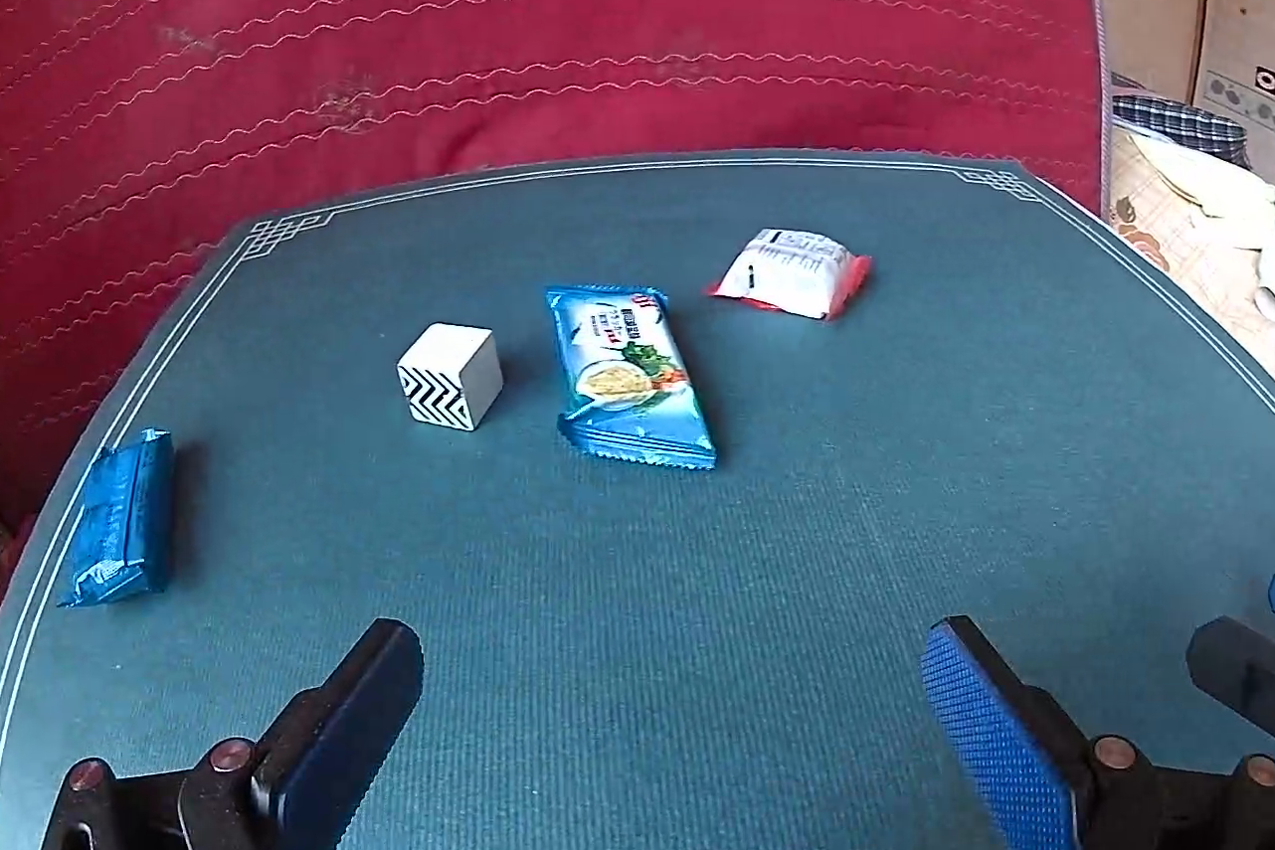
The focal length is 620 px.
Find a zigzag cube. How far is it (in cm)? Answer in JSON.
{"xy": [448, 372], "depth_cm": 22.3}
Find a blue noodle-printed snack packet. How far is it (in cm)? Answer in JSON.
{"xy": [630, 395], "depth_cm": 22.3}
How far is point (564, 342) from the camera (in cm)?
24.9
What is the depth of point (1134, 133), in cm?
84.7
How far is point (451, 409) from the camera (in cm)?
23.6
